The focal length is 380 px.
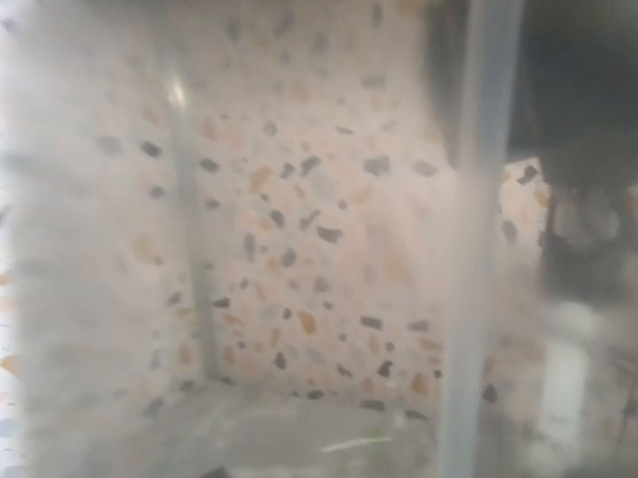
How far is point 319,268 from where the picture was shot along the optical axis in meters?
0.757

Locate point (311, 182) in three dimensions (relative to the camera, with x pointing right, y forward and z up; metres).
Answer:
(-0.006, 0.746, 0.095)

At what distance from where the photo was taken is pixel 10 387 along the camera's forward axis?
702 millimetres

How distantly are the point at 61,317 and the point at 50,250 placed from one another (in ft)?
0.356

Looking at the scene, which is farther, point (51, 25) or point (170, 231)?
point (170, 231)

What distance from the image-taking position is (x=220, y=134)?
80.7 cm

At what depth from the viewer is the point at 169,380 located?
0.878 meters

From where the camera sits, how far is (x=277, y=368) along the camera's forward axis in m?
0.805

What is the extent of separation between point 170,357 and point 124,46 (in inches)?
22.43

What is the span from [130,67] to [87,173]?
20.1 cm

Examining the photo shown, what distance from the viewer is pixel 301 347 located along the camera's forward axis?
2.564 ft

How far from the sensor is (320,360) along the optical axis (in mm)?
767

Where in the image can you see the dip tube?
(474, 271)

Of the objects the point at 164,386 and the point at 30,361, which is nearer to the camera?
the point at 30,361

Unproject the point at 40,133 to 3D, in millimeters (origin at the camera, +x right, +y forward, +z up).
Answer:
(-434, 744, 154)

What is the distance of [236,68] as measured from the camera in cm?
77.6

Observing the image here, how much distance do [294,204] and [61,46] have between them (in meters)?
0.437
